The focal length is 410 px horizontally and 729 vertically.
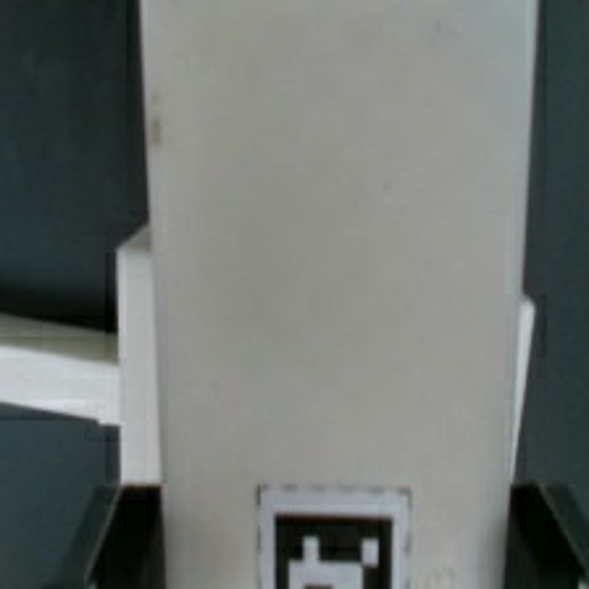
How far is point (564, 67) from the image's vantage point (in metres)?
0.233

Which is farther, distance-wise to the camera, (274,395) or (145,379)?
(145,379)

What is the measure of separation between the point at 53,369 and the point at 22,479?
0.090 metres

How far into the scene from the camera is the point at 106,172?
0.829 feet

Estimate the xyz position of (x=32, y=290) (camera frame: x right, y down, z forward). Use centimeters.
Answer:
(-16.9, 0.0, 26.5)

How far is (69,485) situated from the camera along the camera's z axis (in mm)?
281

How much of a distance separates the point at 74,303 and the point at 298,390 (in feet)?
0.787

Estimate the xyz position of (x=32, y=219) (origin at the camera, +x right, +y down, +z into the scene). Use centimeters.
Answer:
(-16.5, -2.5, 25.9)

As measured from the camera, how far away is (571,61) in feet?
0.763

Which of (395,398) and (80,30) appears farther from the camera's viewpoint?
(80,30)

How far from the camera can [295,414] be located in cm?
7.2

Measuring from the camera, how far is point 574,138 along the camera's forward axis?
23.8 cm

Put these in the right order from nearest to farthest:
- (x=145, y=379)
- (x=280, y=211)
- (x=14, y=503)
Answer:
1. (x=280, y=211)
2. (x=145, y=379)
3. (x=14, y=503)

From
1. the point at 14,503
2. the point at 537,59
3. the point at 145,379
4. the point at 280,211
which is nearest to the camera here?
the point at 280,211

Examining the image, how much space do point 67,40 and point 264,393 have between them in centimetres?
23.4

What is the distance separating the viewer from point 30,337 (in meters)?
0.241

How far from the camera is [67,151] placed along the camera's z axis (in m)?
0.252

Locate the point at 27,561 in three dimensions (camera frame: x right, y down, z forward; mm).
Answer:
(-190, 107, 291)

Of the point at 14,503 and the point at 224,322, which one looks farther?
the point at 14,503

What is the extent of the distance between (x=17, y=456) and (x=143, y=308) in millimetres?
219

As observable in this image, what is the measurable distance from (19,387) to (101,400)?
4.3cm

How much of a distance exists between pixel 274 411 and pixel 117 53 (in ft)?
0.716

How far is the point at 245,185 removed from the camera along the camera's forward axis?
2.65 inches
